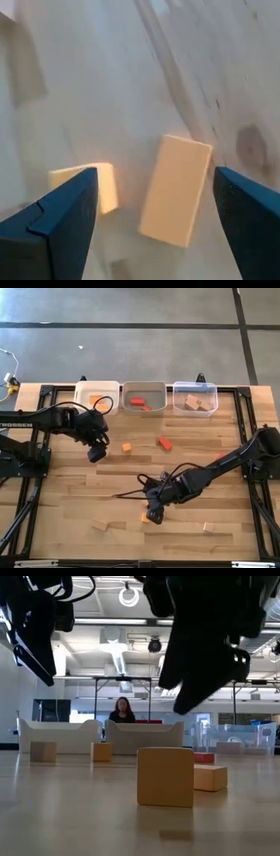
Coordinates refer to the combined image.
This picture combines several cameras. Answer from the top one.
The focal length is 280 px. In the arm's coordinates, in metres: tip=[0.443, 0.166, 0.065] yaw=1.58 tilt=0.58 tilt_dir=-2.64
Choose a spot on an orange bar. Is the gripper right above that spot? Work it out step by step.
Orange bar: at (176, 189)
Going straight down, the gripper lands at: (176, 177)
Gap right in the picture: about 0.000 m
Gap up in the picture: about -0.007 m
Picture right, in the arm's axes = (cos(yaw), sin(yaw)) = (cos(1.58), sin(1.58)) = (-0.009, 1.000)
Picture up, in the arm's axes = (-sin(yaw), cos(yaw)) = (-1.000, -0.009)
Move = gap right * picture right + gap up * picture up = 0.000 * (-0.009, 1.000) + (-0.007) * (-1.000, -0.009) = (0.007, 0.000) m
Goal = tip + move = (0.443, 0.166) + (0.007, 0.000) = (0.450, 0.166) m
Distance to move = sqrt(0.007^2 + 0.000^2) = 0.007 m
Lined up (within 0.02 m)? 0.007 < 0.02, so yes
